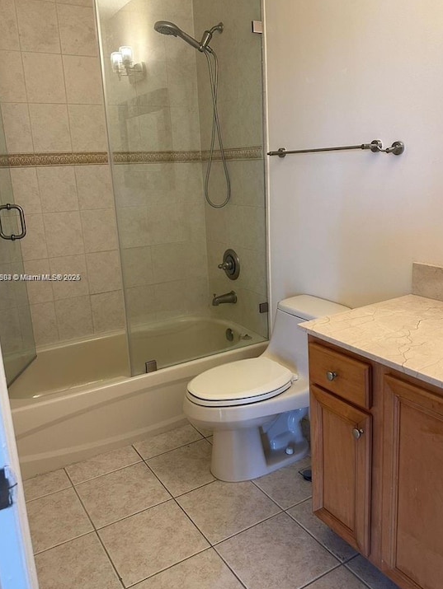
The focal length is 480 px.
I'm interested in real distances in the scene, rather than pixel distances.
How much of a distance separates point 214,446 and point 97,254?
144 centimetres

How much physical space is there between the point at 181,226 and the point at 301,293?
2.47 feet

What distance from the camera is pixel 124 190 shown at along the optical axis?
2.35 meters

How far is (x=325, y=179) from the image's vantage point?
83.6 inches

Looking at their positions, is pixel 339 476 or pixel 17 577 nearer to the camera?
pixel 17 577

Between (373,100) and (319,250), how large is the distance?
2.32 ft

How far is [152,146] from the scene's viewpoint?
242cm

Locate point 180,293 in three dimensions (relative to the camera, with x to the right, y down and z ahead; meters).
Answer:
(-0.23, -0.01, 2.72)

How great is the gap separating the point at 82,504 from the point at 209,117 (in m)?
1.98

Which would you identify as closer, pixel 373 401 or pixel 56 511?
pixel 373 401

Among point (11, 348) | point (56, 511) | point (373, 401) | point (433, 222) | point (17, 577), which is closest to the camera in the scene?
point (17, 577)

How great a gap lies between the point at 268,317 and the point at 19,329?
1.39 meters

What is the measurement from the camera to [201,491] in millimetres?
2079

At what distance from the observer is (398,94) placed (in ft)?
5.61

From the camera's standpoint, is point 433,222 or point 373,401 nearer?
point 373,401

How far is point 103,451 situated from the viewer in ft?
7.93

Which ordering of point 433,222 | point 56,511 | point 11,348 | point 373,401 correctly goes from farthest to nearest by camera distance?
point 11,348 → point 56,511 → point 433,222 → point 373,401

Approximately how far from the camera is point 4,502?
686 millimetres

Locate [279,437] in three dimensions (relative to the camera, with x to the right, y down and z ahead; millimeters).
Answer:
(272, 670, 2267)

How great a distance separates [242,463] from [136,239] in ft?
3.92

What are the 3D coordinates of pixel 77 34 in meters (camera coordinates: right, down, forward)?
(-0.80, -1.46, 2.66)

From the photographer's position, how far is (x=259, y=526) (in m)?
1.85

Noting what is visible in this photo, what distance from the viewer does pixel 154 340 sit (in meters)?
2.58
